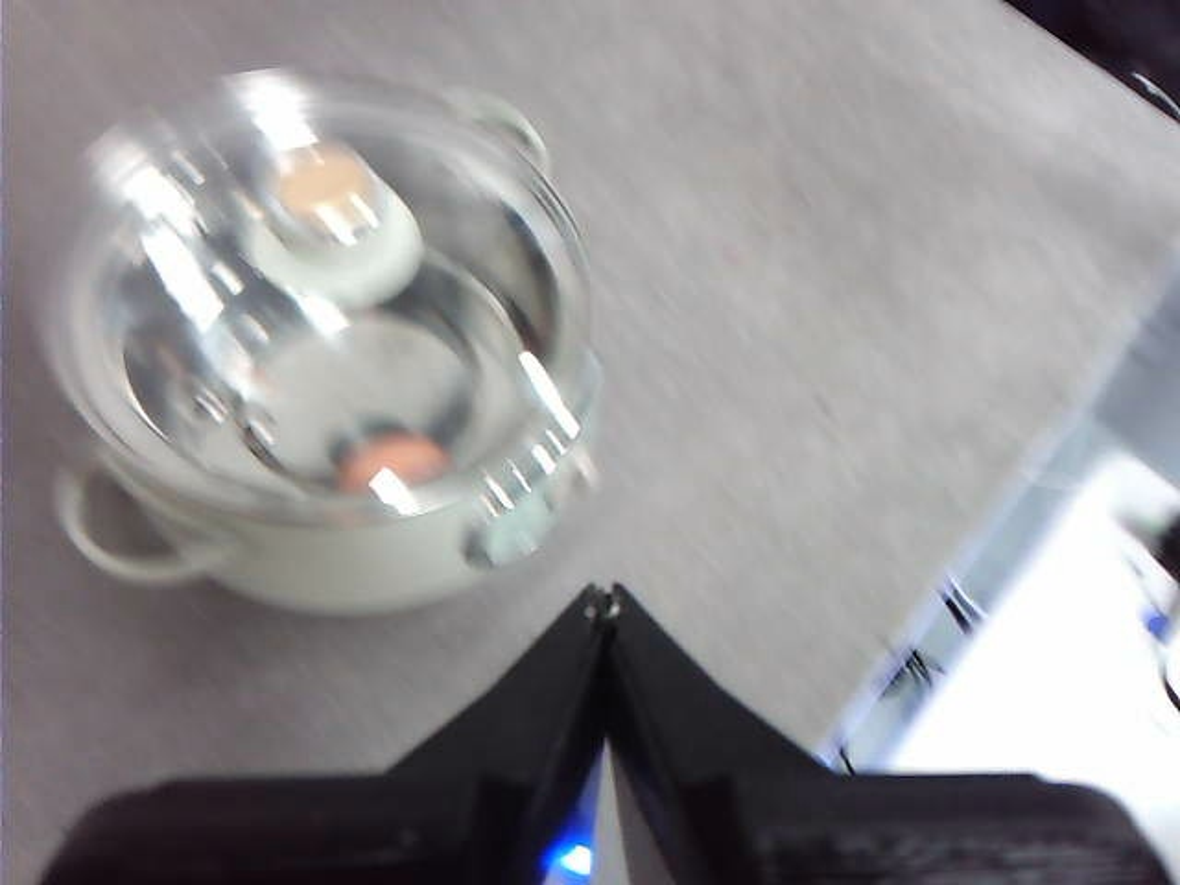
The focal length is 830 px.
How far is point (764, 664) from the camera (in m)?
0.485
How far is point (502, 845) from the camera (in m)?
0.064
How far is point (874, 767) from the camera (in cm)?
46.9
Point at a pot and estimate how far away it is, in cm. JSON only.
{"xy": [332, 555], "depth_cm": 36.4}
